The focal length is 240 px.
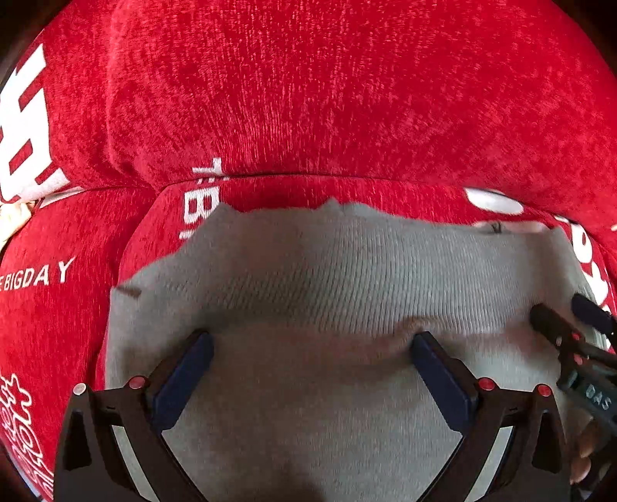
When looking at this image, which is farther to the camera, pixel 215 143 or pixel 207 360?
pixel 215 143

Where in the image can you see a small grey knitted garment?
[328, 270]

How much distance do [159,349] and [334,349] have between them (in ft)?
0.305

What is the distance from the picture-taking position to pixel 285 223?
0.143 m

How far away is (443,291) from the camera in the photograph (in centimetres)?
12.6

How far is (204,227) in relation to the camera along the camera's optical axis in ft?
0.459

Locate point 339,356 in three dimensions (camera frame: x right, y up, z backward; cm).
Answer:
(1.5, -4.6, -11.2)

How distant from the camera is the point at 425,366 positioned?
94 millimetres

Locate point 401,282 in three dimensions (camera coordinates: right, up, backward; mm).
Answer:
(52, -11, -129)

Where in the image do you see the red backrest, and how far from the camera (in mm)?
(309,96), 97 mm

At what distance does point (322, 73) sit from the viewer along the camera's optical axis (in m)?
0.083

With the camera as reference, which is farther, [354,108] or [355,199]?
[355,199]

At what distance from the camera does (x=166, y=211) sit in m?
0.175

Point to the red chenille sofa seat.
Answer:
[69, 309]

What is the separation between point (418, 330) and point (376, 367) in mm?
31

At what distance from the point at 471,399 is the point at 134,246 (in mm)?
249

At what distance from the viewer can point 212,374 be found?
10.4cm

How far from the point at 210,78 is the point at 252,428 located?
0.175 metres

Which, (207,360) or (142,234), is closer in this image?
(207,360)

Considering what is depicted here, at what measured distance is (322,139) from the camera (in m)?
0.125
